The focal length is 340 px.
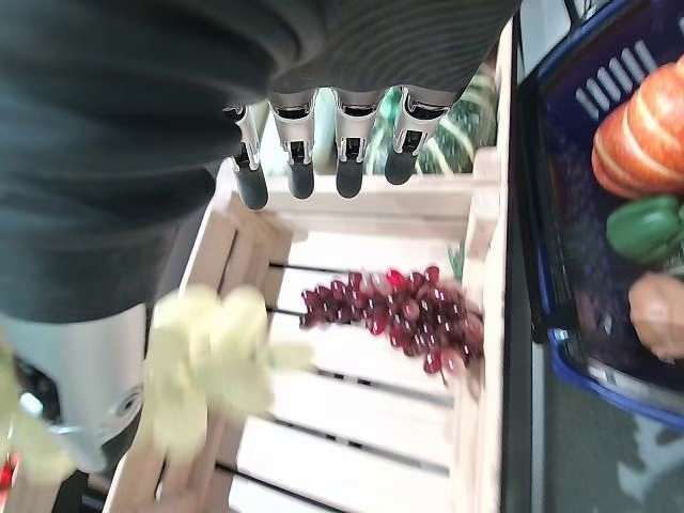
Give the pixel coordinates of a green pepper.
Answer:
[647, 227]

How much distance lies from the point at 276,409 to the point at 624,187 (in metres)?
0.531

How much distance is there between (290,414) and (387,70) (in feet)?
1.447

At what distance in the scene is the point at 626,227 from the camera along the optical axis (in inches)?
16.05

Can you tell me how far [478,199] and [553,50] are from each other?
253mm

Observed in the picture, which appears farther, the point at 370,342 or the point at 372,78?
the point at 370,342

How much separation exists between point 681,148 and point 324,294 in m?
0.429

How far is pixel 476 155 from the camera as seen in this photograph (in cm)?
35.8

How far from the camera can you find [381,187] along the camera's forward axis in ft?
1.259

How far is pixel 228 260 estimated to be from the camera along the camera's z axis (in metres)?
0.466

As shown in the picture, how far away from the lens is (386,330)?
16.35 inches

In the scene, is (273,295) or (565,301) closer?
(565,301)

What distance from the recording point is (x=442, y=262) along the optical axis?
0.460 metres

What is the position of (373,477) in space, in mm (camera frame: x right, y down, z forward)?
(56, 235, 399)

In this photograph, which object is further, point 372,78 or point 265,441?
point 265,441

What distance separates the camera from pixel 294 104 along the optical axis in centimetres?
13.1

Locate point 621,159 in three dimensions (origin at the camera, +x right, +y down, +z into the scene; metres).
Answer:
(0.361, -0.143, 0.412)

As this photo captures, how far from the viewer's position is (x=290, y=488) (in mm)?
422
